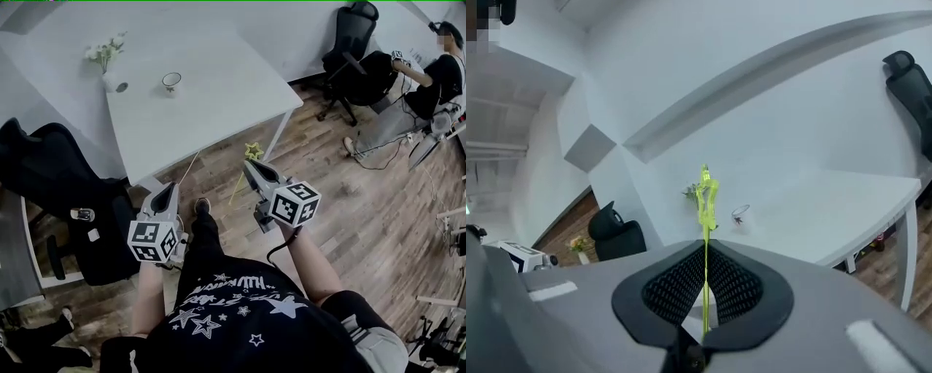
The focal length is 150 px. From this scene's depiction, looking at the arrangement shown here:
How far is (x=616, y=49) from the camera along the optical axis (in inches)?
31.42

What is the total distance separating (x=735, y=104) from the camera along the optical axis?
779mm

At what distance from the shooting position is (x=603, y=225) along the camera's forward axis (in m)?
0.72

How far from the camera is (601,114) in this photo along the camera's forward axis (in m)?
0.80

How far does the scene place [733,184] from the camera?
85.5 centimetres

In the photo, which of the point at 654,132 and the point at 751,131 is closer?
the point at 751,131

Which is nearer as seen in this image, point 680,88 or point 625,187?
point 680,88

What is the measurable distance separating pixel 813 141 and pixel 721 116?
0.56m

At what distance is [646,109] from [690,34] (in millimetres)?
552

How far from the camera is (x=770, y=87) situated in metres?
0.70

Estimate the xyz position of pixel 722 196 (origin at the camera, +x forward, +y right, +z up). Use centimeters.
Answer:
(88.4, 14.4, -6.0)

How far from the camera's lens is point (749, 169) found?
81.5 centimetres

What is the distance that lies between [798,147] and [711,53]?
730 millimetres

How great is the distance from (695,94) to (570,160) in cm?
98.1

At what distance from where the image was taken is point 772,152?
764 millimetres

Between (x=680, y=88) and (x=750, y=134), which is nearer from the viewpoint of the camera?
(x=680, y=88)

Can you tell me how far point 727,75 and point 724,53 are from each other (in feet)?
0.42

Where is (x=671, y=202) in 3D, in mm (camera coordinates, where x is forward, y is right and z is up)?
(990, -181, -107)

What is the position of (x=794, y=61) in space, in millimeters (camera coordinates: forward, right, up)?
(619, 595, 767)

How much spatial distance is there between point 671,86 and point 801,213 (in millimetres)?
883

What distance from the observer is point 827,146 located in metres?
0.66
